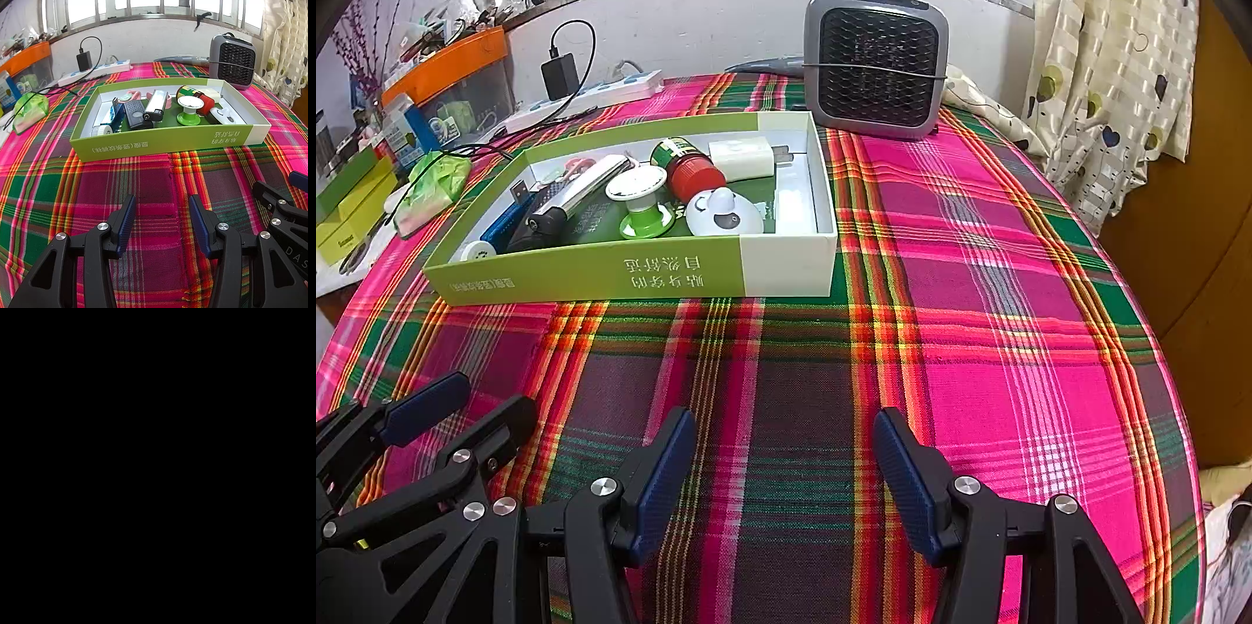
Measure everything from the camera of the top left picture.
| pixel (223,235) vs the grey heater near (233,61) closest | pixel (223,235) |
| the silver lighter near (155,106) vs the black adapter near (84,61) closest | silver lighter |
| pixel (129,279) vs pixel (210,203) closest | pixel (129,279) |
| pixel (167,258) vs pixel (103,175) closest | pixel (167,258) |
